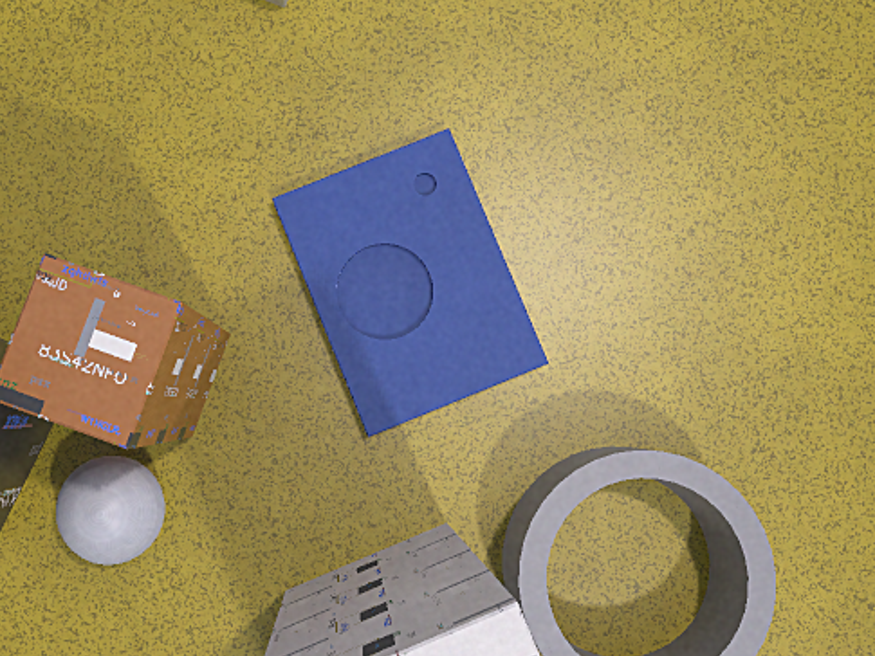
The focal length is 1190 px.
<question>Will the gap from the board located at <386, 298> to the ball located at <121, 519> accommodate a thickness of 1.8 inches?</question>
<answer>yes</answer>
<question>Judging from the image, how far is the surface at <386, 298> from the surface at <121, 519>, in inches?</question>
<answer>5.5</answer>
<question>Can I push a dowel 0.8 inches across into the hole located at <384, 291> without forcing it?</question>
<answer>yes</answer>
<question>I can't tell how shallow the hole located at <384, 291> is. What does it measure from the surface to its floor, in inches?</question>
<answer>0.2</answer>
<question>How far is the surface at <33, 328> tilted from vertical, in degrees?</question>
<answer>90</answer>
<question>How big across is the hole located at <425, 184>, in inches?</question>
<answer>0.4</answer>
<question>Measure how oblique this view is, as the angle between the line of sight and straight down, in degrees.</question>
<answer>6</answer>
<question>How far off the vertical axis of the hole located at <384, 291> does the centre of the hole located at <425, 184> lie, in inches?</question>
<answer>1.9</answer>
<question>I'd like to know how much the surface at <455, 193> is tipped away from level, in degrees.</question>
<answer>0</answer>
